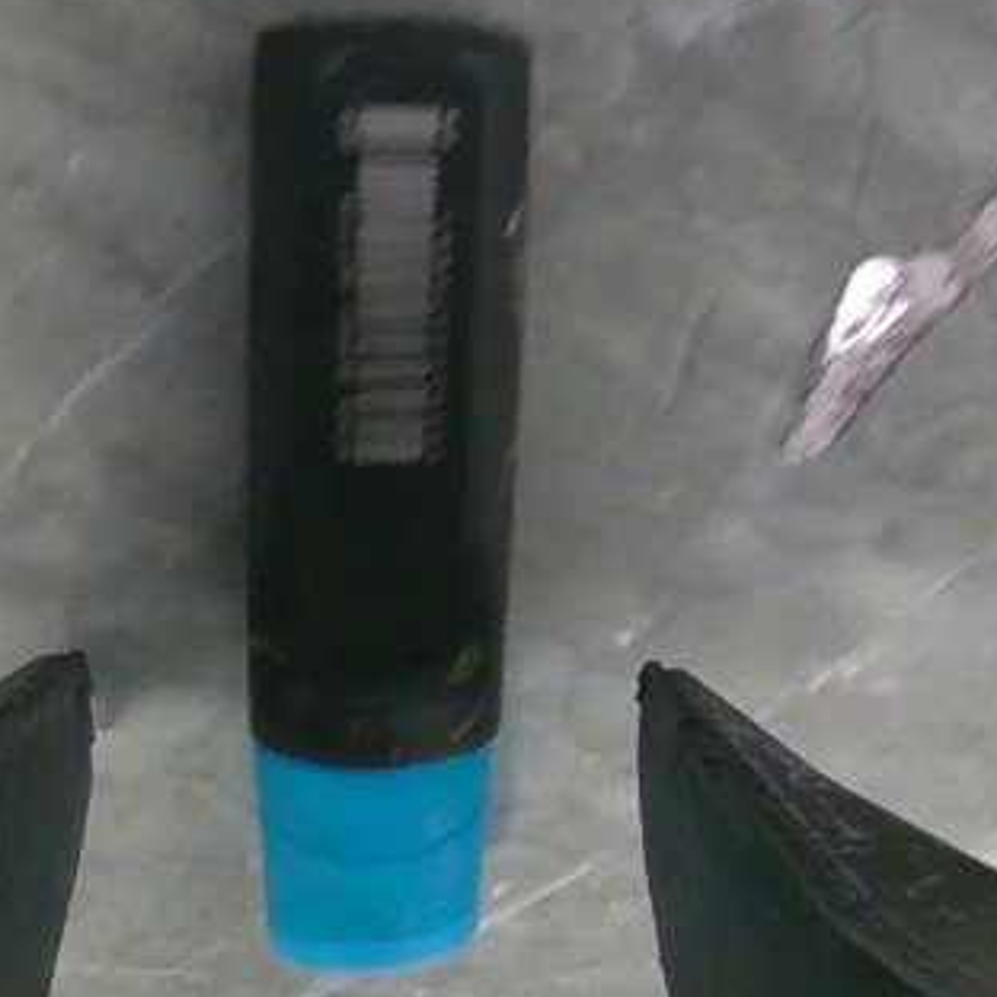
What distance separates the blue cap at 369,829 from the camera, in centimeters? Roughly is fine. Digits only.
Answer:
15
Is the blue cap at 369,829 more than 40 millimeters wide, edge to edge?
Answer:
Nope
